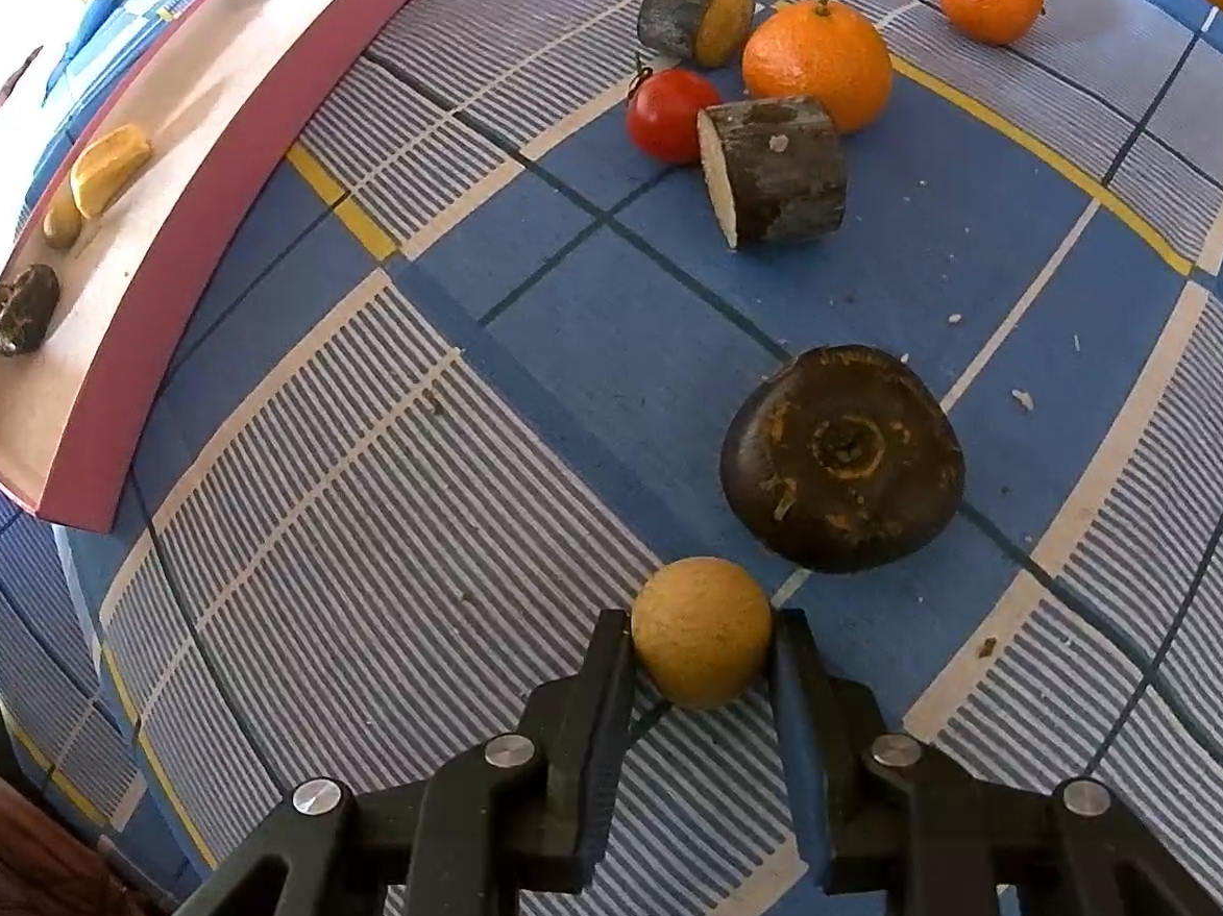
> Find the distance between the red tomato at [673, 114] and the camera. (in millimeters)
142 mm.
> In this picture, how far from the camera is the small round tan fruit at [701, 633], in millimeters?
Maybe 104 mm.
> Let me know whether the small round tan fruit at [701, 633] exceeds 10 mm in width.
yes
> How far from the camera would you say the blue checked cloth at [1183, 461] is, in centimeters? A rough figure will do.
Approximately 12 cm.
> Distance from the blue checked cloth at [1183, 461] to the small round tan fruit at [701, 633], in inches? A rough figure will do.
The distance is about 5 in.
